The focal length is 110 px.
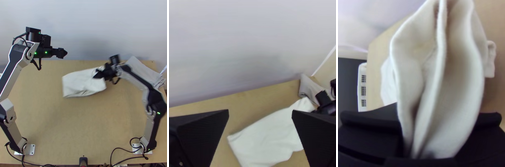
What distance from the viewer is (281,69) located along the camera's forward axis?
2.145 ft

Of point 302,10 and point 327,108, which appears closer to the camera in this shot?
point 327,108

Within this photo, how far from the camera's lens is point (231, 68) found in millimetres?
457

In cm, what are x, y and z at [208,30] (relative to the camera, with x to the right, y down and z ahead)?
(-13.4, -16.0, 27.4)

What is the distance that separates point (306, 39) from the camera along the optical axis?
0.500 meters

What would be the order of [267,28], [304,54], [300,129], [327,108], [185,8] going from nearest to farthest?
[300,129]
[185,8]
[327,108]
[267,28]
[304,54]

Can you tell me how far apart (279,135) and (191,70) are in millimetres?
437

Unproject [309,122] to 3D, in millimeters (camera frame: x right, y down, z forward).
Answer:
(43, 30, 70)

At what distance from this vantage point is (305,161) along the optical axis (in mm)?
330

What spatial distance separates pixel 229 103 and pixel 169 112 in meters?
0.264

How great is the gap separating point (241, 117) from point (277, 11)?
0.420 meters

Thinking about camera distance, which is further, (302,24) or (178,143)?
(302,24)

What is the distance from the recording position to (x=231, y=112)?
0.409 meters

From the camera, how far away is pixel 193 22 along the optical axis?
230 mm

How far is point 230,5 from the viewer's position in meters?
0.239

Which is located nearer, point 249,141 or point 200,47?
point 200,47

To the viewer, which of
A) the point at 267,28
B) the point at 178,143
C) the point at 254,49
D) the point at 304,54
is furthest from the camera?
the point at 304,54

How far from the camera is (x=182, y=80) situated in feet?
1.218

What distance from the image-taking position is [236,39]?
0.349m

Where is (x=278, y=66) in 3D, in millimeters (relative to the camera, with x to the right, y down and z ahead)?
(152, -99, 605)

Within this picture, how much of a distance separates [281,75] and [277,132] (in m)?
0.413

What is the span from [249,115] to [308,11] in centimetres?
51.9

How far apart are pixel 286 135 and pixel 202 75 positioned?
433 millimetres
